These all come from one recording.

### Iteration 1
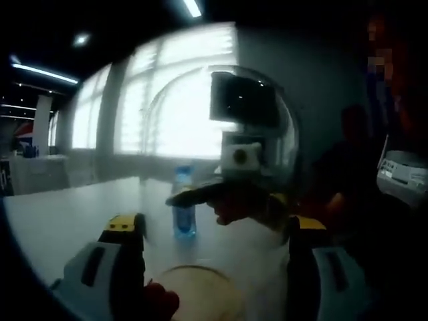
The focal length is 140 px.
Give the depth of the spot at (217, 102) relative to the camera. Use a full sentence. The picture puts the spot at (217, 102) at a depth of 34.7 in.
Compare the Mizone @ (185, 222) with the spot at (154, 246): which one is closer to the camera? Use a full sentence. Looking at the Mizone @ (185, 222) and the spot at (154, 246), the camera sits closer to the spot at (154, 246).
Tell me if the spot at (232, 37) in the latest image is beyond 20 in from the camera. Yep.
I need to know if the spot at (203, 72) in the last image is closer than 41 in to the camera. Nope.

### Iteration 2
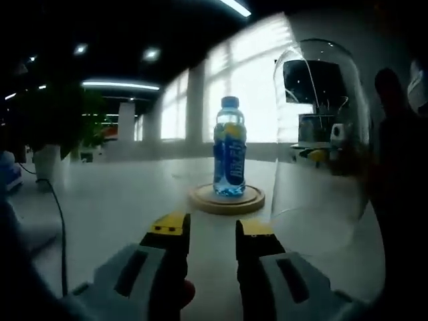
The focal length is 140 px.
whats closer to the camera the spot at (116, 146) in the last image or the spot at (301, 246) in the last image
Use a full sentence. Weighing the spot at (116, 146) in the last image against the spot at (301, 246) in the last image for camera distance, the nearer is the spot at (301, 246) in the last image.
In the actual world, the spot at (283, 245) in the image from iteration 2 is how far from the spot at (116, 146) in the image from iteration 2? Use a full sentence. As the crow flies, the spot at (283, 245) in the image from iteration 2 to the spot at (116, 146) in the image from iteration 2 is 47.4 in.
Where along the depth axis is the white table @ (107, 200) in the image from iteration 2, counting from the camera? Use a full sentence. From where the picture was taken, the white table @ (107, 200) in the image from iteration 2 is about 10.0 in away.
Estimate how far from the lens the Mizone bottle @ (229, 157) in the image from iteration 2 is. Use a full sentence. The depth of the Mizone bottle @ (229, 157) in the image from iteration 2 is 10.8 in.
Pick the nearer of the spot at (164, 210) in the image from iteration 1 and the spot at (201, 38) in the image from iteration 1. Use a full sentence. Between the spot at (164, 210) in the image from iteration 1 and the spot at (201, 38) in the image from iteration 1, the one that comes first in depth is the spot at (164, 210) in the image from iteration 1.
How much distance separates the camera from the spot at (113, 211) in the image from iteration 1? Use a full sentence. Looking through the camera, the spot at (113, 211) in the image from iteration 1 is about 17.0 in away.
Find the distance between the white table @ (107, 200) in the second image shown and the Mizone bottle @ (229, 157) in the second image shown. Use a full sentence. Taking depth into account, the white table @ (107, 200) in the second image shown and the Mizone bottle @ (229, 157) in the second image shown are 12.3 in apart.
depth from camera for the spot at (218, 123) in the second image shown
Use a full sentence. The distance from the camera to the spot at (218, 123) in the second image shown is 11.0 in.
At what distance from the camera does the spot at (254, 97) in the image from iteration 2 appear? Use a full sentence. The estimated depth of the spot at (254, 97) in the image from iteration 2 from the camera is 63.9 in.
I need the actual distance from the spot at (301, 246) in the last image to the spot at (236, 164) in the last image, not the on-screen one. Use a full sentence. The 3D distance between the spot at (301, 246) in the last image and the spot at (236, 164) in the last image comes to 7.6 in.
